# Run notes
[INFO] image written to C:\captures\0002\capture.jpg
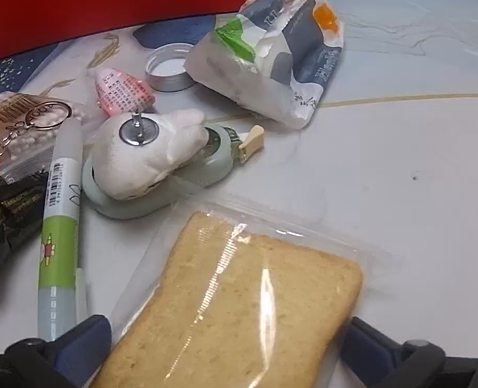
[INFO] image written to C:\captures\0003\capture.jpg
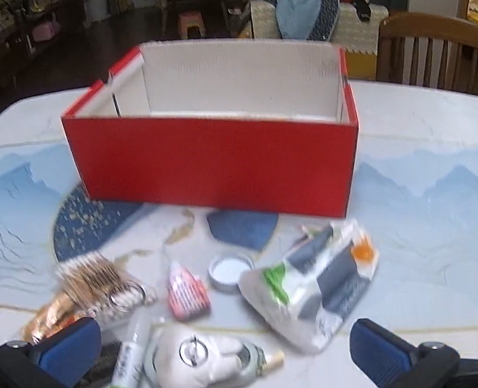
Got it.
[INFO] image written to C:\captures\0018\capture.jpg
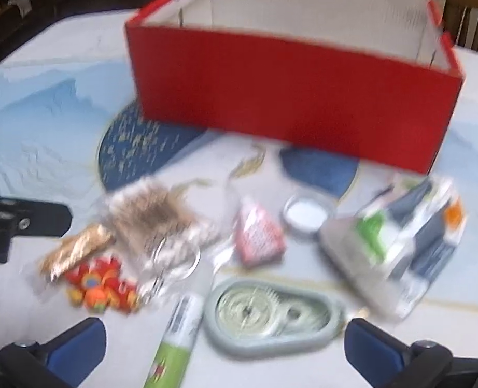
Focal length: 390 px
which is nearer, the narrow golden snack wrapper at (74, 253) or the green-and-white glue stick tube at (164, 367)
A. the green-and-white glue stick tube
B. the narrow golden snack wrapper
A
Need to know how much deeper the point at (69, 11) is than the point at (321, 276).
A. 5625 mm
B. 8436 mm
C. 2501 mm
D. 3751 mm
C
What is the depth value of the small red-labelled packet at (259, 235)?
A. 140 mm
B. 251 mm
B
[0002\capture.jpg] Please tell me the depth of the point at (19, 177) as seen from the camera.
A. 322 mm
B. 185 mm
B
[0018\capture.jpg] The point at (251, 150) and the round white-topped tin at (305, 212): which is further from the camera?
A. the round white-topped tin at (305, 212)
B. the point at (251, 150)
B
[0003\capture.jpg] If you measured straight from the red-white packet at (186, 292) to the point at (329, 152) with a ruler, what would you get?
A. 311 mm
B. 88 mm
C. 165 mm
C
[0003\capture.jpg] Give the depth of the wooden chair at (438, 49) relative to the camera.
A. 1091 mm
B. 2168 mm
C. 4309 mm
A
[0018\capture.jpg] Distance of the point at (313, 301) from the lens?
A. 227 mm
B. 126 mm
A
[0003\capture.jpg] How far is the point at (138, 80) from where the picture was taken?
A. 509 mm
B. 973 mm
A
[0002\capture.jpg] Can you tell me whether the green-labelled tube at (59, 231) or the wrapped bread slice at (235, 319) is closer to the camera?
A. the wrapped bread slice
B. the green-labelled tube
A
